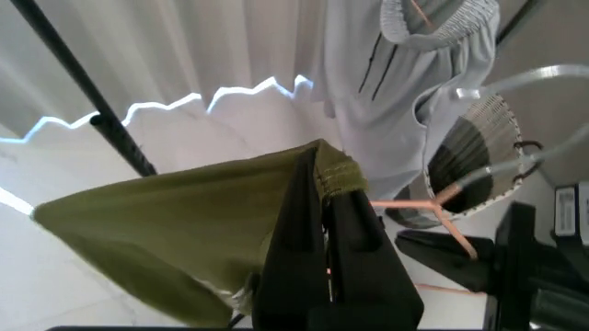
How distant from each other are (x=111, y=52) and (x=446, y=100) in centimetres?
118.7

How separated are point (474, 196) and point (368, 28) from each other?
2.743 feet

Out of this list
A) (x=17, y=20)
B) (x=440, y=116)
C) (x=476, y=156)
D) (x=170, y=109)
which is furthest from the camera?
(x=170, y=109)

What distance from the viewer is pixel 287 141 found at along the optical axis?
4.599ft

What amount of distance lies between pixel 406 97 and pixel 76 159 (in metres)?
1.352

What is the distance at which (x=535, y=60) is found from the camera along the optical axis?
136.6 centimetres

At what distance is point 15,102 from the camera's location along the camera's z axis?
46.02 inches

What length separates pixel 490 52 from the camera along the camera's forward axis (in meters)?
0.367

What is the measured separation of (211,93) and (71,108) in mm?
595

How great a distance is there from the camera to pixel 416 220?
3.382ft

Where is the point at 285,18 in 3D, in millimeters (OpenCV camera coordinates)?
(-26, -590, 1187)

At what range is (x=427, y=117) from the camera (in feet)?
1.541

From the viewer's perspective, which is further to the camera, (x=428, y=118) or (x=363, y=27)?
(x=363, y=27)

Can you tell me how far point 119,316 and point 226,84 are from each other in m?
1.051

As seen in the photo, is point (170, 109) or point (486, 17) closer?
point (486, 17)

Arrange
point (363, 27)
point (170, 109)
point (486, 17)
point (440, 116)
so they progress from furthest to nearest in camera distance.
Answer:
point (170, 109), point (363, 27), point (440, 116), point (486, 17)

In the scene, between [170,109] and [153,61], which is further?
[170,109]

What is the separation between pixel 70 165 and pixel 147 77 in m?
0.498

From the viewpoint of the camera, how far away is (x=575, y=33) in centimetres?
121.0

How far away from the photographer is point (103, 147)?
4.258ft

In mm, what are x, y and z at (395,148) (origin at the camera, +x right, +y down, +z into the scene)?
(201, -35, 583)

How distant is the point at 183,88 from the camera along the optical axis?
4.521 feet

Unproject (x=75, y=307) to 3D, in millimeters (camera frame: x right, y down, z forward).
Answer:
(-749, 490, 1020)
